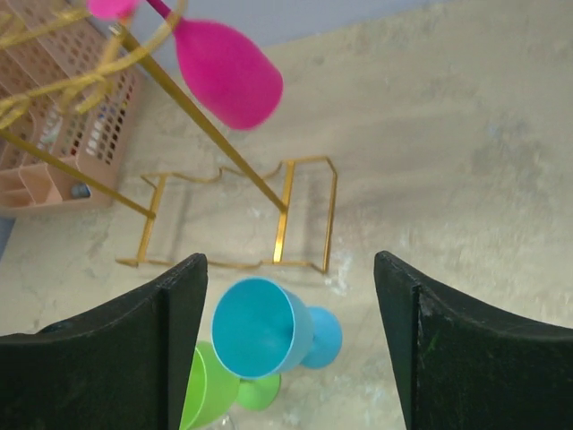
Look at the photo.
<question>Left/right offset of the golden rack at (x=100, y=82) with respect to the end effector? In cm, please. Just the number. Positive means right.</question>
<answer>-11.7</answer>
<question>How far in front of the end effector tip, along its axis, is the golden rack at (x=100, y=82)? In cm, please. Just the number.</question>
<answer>11.8</answer>
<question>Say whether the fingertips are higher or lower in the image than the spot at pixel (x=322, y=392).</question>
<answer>higher</answer>
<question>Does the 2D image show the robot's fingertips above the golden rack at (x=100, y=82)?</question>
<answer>no</answer>
